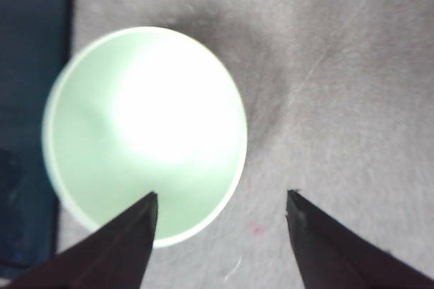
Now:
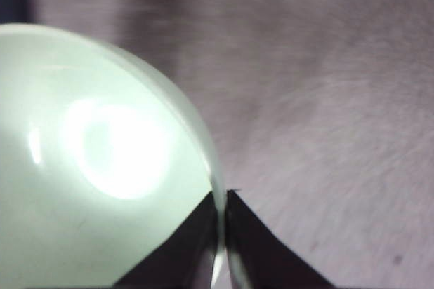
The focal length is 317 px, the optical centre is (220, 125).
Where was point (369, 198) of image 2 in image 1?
[355, 189]
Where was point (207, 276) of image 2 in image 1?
on the gripper
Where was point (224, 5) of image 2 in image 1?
[223, 28]
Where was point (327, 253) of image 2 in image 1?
hidden
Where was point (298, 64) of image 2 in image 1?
[284, 72]
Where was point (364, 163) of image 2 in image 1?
[347, 155]
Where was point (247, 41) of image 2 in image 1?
[242, 55]
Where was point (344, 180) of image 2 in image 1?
[331, 173]
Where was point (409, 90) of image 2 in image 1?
[378, 89]
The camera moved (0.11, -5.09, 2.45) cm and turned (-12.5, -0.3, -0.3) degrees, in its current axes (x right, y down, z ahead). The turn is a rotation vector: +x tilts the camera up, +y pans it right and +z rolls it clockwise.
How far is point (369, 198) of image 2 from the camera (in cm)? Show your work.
In image 1: (355, 189)
Lens distortion: small
With the camera's turn undone = (355, 189) rotated by (12.5, 0.3, 0.3) degrees = (354, 120)
Parallax in y = 120 − 198 = -78 px
Pixels from centre = 120 − 125 = -5 px
Depth = (focal length × move down − pixels from centre × move ahead) / parallax = (317 × (-5.09) − (-5) × 2.45) / (-78) = (-1613.53 − (-12.25)) / (-78) = -1601.28 / (-78) = 20.5 cm
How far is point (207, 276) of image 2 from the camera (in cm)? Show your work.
In image 1: it moves with the camera, so can't triangulate
Depth by eye ≈ 9.1 cm
